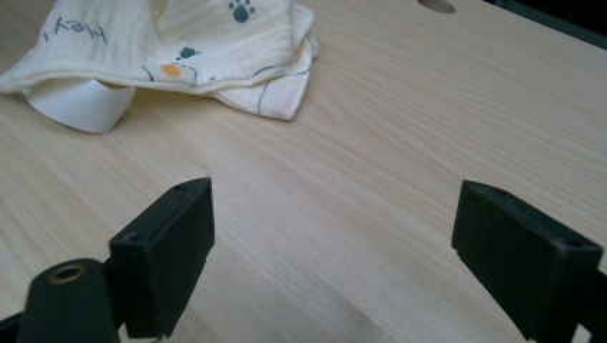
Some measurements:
Of the white tag at pixel [78, 105] and the cloth at pixel [172, 43], the one nearer the lens is the white tag.
To grasp the white tag at pixel [78, 105], the gripper must open about 1.0 inches.
